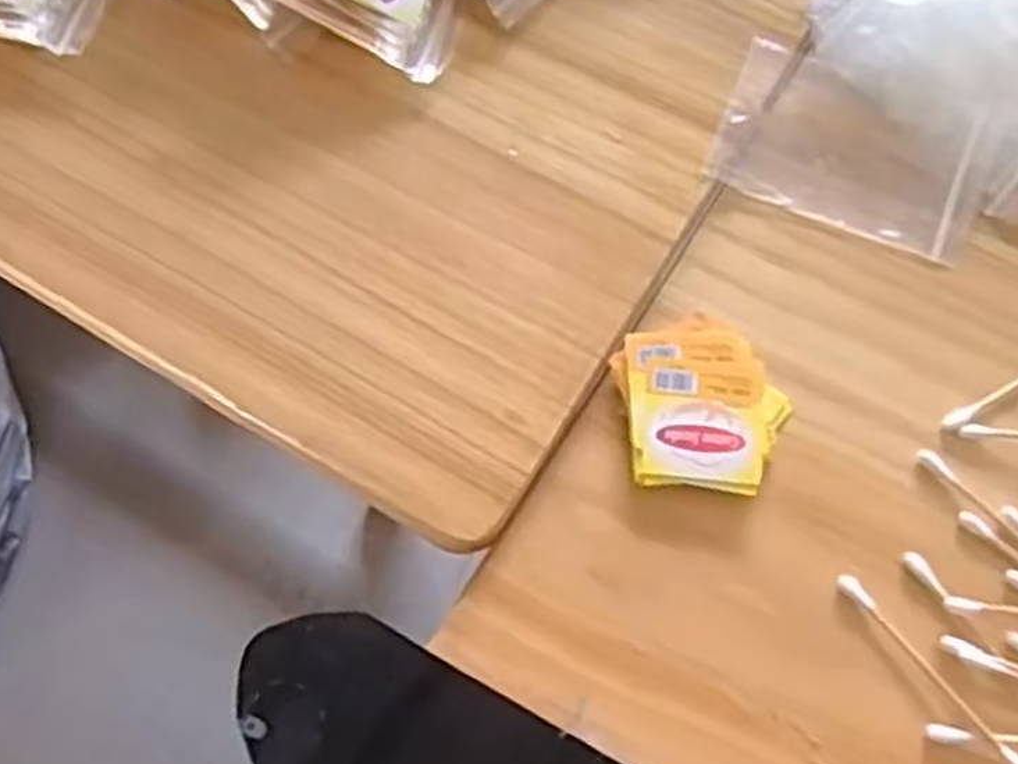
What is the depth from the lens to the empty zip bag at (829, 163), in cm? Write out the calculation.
Opposite edges: (726, 106), (980, 199)
True span across the line of sight ≈ 10.6 cm
Apparent span = √((980 − 726)² + (199 − 106)²) = 270 px
Focal length ≈ 1030 px
Depth = focal length × true span / apparent span = 1030 × 10.6 / 270 = 40.4 cm
